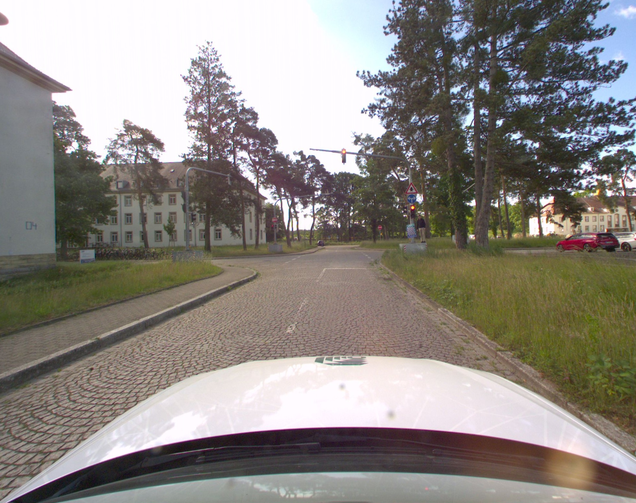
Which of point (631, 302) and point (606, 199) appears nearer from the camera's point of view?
point (631, 302)

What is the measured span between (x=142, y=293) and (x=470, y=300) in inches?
338

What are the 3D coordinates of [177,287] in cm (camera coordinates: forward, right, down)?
(1080, -462, 116)

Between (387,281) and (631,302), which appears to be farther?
(387,281)

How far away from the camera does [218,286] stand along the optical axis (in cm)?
1080

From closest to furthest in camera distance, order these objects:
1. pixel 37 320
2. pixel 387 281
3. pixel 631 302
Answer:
pixel 631 302, pixel 37 320, pixel 387 281

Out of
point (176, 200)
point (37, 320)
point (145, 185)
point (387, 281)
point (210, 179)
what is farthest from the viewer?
point (176, 200)

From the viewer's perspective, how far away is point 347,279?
1200 cm

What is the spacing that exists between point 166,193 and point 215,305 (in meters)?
61.5

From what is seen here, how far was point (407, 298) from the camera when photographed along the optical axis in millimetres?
8345

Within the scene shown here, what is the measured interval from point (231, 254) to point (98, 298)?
84.5 ft

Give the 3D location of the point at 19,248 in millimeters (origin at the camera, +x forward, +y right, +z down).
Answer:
(19399, -17356, -217)

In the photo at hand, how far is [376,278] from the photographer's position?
40.6ft

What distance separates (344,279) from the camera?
1194 cm

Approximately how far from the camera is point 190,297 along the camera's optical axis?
9012 mm

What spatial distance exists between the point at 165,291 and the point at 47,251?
1675 cm

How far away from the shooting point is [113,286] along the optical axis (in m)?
9.95

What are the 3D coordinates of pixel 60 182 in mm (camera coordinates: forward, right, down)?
(30757, -24134, -6443)

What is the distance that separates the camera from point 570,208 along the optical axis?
122 feet

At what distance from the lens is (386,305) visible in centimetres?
720

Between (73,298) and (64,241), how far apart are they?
106 feet

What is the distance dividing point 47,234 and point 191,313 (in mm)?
19663

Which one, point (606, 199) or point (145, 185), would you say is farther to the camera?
point (606, 199)
